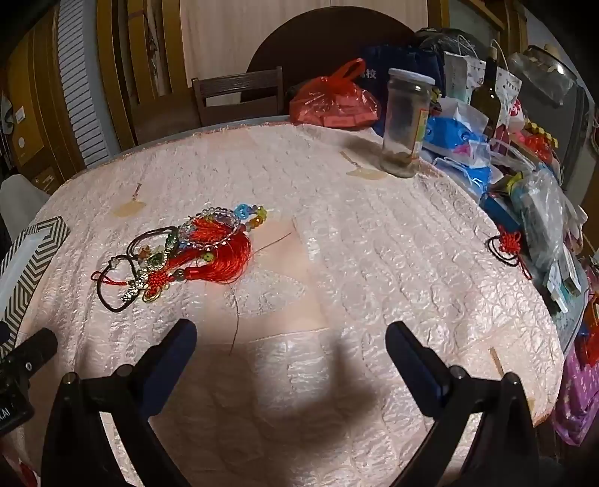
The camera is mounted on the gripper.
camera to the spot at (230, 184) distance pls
0.315 m
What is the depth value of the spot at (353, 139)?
0.415 m
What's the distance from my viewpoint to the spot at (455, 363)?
0.132 m
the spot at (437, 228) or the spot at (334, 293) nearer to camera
the spot at (334, 293)
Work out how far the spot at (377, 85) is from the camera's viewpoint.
0.449 m
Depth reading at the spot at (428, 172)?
0.313 m
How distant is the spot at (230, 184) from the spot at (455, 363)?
0.342 m
